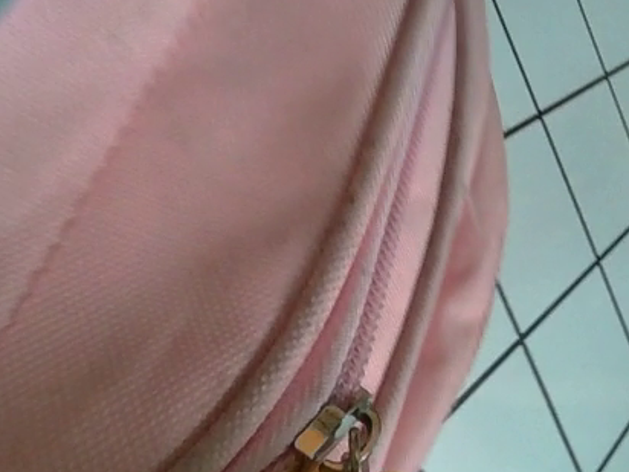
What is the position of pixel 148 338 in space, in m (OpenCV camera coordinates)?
(-0.022, 0.014, 0.080)

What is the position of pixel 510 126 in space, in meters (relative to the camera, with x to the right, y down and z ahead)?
(0.114, -0.063, 0.350)

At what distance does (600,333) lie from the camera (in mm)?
364

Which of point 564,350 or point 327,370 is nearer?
point 327,370

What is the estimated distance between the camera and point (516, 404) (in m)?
0.31

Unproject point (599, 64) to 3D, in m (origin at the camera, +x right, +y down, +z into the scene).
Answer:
(0.201, -0.120, 0.426)

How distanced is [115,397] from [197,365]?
0.035 feet

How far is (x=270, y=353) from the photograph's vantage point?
0.08 meters

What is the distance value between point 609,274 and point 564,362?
0.275ft

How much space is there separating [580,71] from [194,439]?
411mm

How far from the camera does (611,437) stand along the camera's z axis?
13.81 inches

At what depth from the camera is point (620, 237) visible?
40.0 centimetres

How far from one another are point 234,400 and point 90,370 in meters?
0.02

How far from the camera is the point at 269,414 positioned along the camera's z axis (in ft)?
0.26

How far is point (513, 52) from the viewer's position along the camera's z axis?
1.199 ft

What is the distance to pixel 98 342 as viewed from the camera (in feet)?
0.26

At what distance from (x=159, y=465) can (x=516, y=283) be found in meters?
0.28

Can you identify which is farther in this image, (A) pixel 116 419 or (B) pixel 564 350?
(B) pixel 564 350

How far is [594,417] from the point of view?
34.4cm

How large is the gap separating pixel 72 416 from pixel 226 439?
0.063 ft
